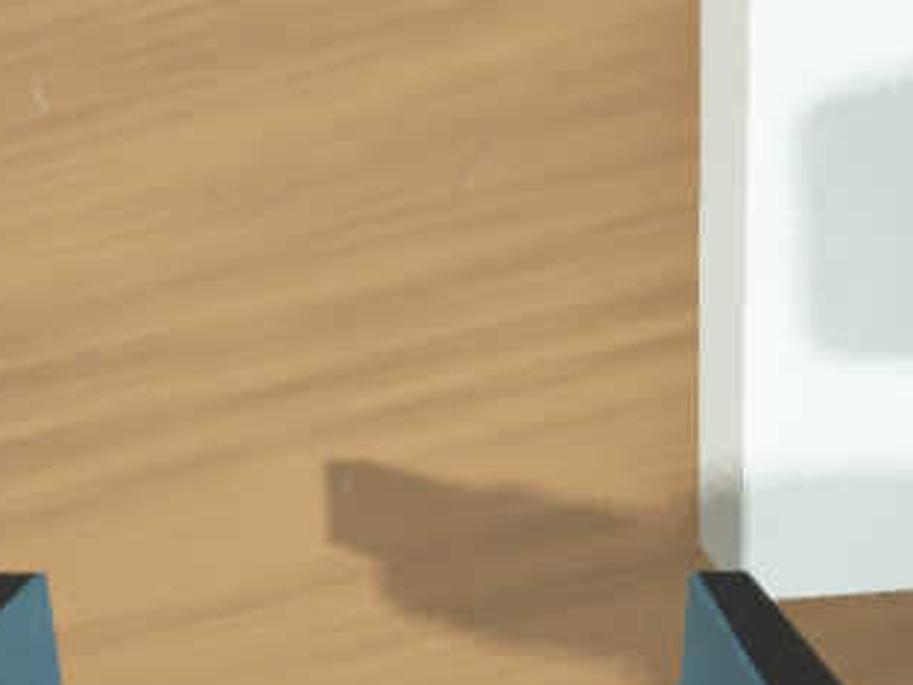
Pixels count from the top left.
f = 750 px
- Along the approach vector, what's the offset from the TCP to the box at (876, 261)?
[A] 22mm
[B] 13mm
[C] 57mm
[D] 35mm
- [D]
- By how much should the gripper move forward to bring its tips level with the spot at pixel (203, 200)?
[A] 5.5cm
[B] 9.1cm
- [A]
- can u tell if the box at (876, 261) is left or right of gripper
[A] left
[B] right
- [B]
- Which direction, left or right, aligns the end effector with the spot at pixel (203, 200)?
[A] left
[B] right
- [A]
